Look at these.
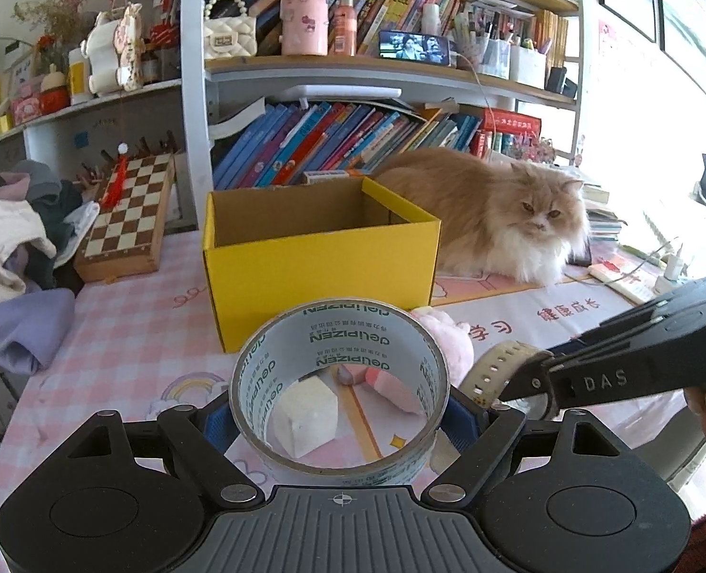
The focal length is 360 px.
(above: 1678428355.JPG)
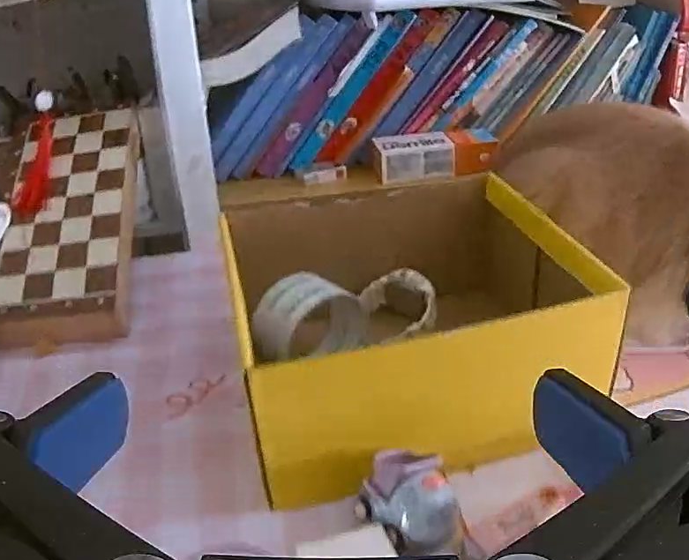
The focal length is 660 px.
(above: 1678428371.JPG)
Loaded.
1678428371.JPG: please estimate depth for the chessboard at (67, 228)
58.8 centimeters.
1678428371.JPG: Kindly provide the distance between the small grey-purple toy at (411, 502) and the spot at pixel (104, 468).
22.0 centimeters.
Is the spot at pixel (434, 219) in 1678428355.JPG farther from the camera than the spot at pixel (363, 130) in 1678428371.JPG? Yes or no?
No.
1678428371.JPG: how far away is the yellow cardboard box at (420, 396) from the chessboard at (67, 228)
39.2 centimeters.
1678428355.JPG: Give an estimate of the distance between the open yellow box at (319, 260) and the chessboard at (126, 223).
38.1 centimeters.
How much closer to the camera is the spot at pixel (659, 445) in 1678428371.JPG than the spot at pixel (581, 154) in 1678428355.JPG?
70.2 centimeters.
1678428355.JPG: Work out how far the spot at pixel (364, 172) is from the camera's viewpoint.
74.3 centimeters.
